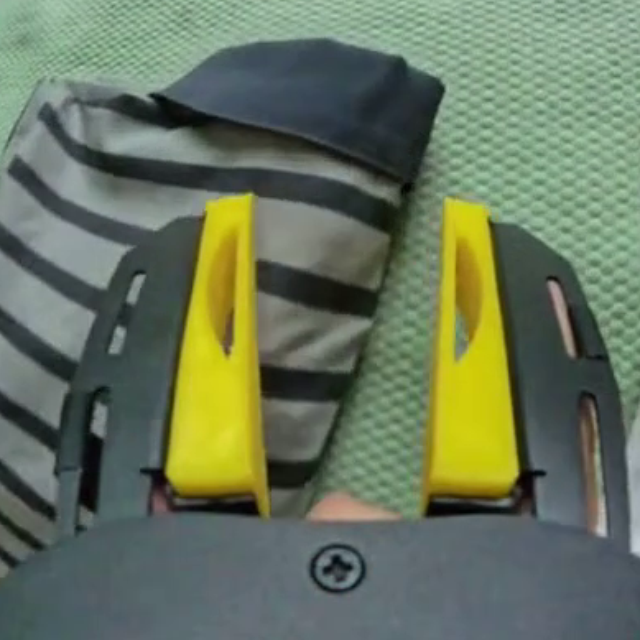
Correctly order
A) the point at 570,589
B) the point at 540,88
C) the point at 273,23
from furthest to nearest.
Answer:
1. the point at 273,23
2. the point at 540,88
3. the point at 570,589

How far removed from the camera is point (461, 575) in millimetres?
50

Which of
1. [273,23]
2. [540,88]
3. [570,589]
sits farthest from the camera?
[273,23]

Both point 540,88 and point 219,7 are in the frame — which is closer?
point 540,88

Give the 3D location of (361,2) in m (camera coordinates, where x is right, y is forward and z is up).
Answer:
(0.022, 0.225, 0.184)

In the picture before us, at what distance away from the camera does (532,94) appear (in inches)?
7.48

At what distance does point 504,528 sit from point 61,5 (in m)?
0.468

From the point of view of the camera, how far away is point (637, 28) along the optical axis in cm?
17.4

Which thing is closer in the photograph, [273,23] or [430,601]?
[430,601]

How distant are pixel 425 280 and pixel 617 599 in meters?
0.159

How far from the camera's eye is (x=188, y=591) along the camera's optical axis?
0.051 m

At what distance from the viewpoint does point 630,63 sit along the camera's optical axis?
175 millimetres

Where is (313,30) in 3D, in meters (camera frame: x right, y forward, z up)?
(-0.006, 0.232, 0.166)

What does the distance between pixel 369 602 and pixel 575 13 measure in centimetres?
27.1

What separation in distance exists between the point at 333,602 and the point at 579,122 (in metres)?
0.219

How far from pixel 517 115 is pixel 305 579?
0.212 m

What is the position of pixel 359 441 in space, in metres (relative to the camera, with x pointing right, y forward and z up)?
(0.016, 0.200, -0.053)

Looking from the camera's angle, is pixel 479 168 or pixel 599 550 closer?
pixel 599 550

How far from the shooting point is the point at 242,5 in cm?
25.2

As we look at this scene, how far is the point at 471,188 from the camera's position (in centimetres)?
19.3

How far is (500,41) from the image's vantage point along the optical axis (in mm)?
197

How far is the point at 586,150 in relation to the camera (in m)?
0.180
